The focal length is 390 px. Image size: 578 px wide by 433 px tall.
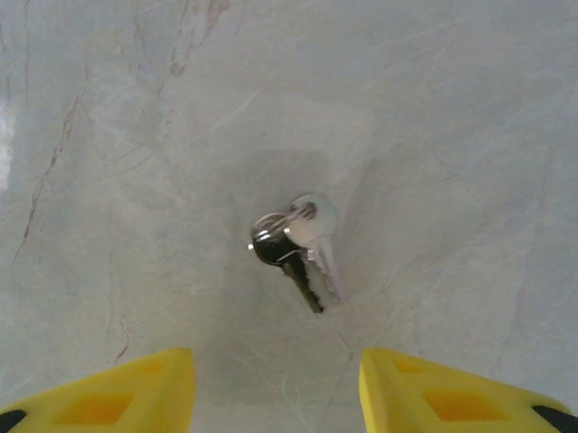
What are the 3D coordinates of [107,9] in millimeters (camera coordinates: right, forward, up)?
(-47, 100, 54)

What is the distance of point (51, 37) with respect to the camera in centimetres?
9.9

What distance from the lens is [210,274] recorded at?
106 mm

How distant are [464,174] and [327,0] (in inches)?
2.31

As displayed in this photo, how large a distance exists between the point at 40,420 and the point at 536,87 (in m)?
0.13

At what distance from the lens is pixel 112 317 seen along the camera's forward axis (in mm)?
105

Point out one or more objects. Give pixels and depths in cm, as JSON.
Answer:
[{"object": "desk", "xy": [459, 130], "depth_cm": 10.7}, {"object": "key", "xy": [301, 241], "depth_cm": 10.6}]

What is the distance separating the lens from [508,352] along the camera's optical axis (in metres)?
0.11

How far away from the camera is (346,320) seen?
0.355 ft

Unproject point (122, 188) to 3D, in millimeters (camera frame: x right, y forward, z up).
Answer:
(-44, 103, 8)

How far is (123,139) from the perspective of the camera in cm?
10.2

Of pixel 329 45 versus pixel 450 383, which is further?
pixel 329 45

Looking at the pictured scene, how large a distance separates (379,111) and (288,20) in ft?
0.11

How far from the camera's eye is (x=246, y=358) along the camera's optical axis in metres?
0.11

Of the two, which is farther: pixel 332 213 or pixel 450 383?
pixel 332 213

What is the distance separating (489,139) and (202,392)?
4.13 inches

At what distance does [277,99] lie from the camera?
10.4 centimetres
